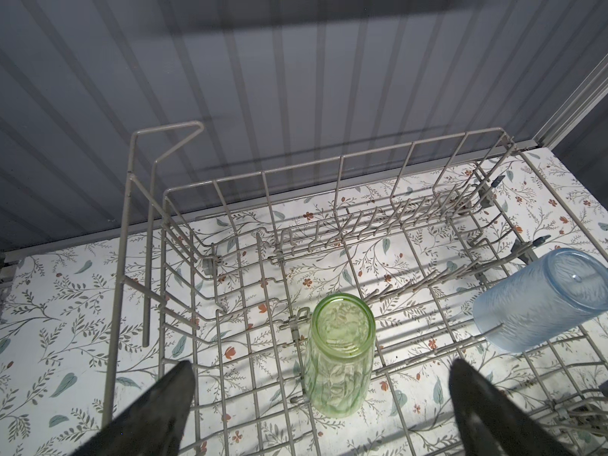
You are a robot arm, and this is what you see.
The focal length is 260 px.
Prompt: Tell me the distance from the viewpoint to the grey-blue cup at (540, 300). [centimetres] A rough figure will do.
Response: 26 centimetres

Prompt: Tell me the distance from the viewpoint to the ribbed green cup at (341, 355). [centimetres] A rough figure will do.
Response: 22 centimetres

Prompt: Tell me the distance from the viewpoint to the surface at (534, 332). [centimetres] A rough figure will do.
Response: 28 centimetres

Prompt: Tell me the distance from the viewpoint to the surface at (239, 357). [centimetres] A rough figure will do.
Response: 36 centimetres

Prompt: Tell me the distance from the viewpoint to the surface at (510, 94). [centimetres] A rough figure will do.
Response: 48 centimetres

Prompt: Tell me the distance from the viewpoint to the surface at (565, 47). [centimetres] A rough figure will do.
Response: 42 centimetres

